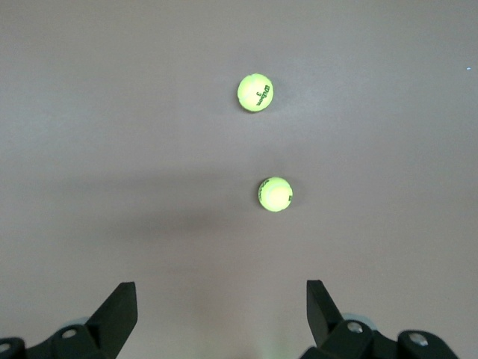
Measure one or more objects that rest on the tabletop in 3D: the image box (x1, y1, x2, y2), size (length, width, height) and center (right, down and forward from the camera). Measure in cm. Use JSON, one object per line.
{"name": "yellow tennis ball", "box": [258, 177, 293, 212], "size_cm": [6.6, 6.1, 5.7], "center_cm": [7.2, 2.7, 58.5]}

